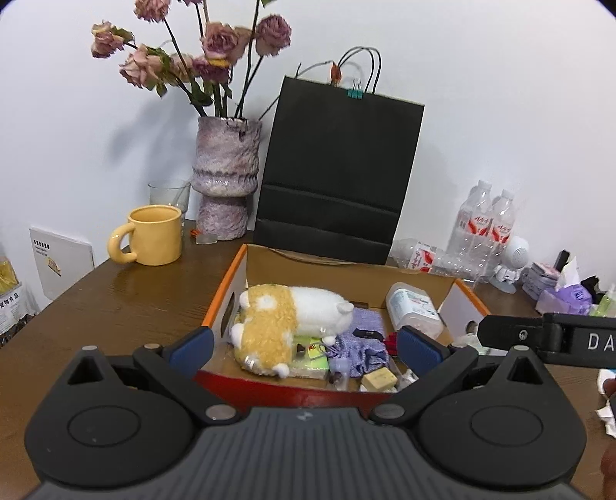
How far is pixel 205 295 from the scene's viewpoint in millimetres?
389

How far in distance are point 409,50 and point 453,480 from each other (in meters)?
0.665

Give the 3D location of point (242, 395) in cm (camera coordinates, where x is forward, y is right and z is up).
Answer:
(19.3, -4.8, -10.2)

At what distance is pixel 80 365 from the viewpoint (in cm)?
6.7

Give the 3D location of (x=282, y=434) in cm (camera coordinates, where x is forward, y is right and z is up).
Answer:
(5.2, -0.5, -3.7)

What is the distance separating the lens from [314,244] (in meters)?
0.528

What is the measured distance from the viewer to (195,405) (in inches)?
2.40

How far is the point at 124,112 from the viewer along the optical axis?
0.565 metres

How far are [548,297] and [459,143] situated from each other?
1.307 feet

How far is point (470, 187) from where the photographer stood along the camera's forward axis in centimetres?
56.7

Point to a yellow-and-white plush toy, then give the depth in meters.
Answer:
(285, 323), 0.267 meters

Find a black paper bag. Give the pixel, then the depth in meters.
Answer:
[335,173], 0.483 meters

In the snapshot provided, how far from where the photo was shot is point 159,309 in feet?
1.111

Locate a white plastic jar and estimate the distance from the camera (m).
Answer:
[413,308], 0.352 m

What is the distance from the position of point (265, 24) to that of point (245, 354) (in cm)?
44.9

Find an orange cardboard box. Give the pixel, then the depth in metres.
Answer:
(226,282), 0.295 metres

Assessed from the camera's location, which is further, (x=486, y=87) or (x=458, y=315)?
(x=486, y=87)

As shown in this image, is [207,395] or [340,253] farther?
[340,253]

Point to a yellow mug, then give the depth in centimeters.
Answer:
[153, 240], 41.0 centimeters

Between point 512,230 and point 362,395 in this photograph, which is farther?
point 512,230

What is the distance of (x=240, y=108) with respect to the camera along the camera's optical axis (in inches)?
17.39

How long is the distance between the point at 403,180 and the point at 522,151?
0.370 m
